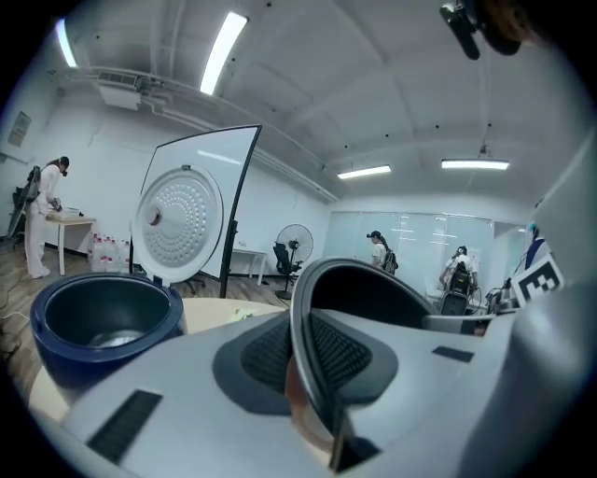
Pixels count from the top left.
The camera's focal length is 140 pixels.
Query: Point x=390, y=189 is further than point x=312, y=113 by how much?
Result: 1.0m
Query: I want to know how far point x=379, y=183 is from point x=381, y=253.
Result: 2.5m
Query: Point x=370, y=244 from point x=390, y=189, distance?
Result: 1.6m
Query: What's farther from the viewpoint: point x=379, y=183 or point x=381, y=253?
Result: Point x=379, y=183
